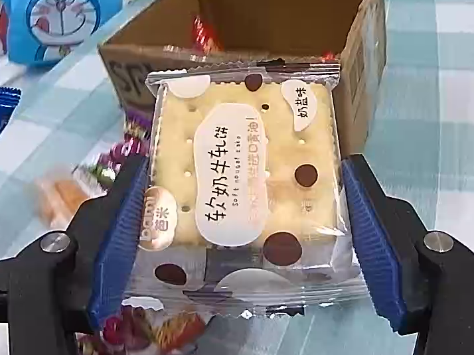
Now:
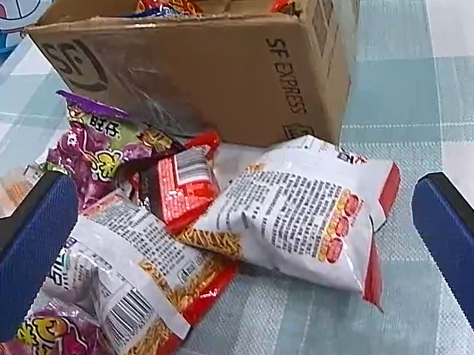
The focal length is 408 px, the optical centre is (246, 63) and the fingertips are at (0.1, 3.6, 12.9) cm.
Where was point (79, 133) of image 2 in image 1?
[132, 144]
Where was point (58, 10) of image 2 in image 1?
[125, 35]
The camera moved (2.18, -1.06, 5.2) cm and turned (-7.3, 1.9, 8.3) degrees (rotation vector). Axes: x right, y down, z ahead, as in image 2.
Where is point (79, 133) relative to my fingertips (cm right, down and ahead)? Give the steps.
Same point in image 1: (132, 144)
Lens distortion: too large to triangulate
Depth ≈ 25.3 cm
Right of the camera ≈ -11.1 cm
Down from the camera ≈ 4.7 cm
Offset = (right, down, depth) - fingertips = (-11.1, 4.7, 25.3) - (0.1, 3.6, 12.9) = (-11.2, 1.1, 12.4) cm
Is that point where the fingertips would close? no
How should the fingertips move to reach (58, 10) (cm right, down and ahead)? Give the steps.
Same point in image 1: (125, 35)
Lens distortion: too large to triangulate
Depth ≈ 29.7 cm
Right of the camera ≈ -14.9 cm
Down from the camera ≈ -4.2 cm
Offset = (right, down, depth) - fingertips = (-14.9, -4.2, 29.7) - (0.1, 3.6, 12.9) = (-15.0, -7.8, 16.8) cm
Is that point where the fingertips would close? no
